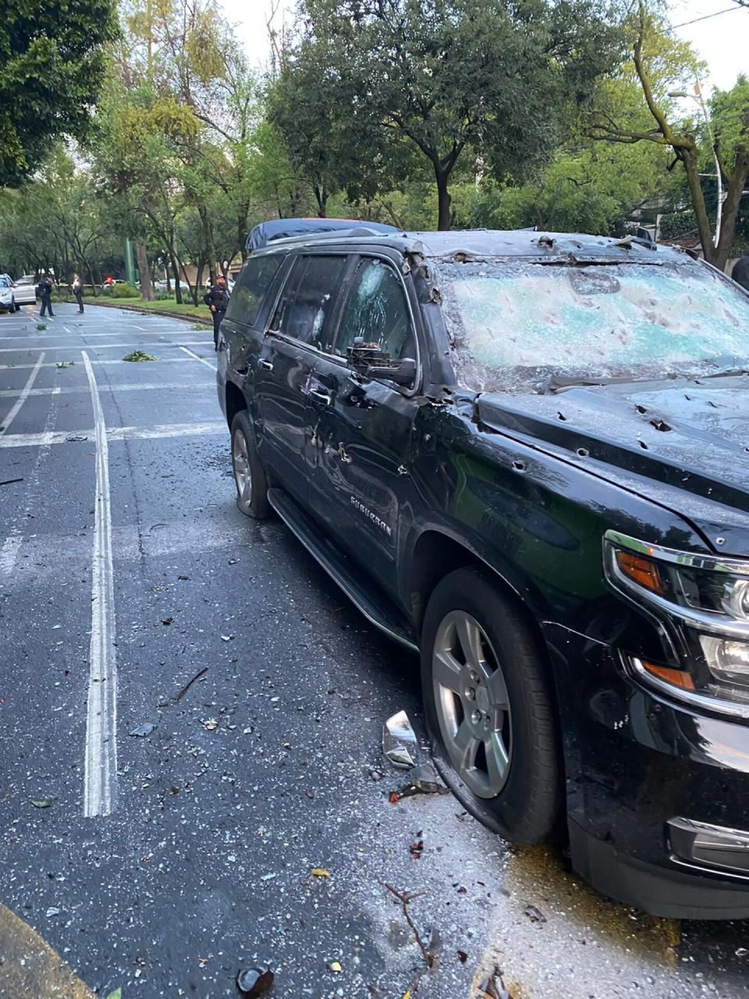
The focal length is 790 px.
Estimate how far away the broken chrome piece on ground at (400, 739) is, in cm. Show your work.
Edge pixels: (389, 717), (408, 769)
True size ≈ 22.6 cm
Size in the image = √((408 - 389)² + (769 - 717)²) = 55 px
Distance = focal length × true size / size in the image = 790 × 22.6 / 55 = 324.6 cm
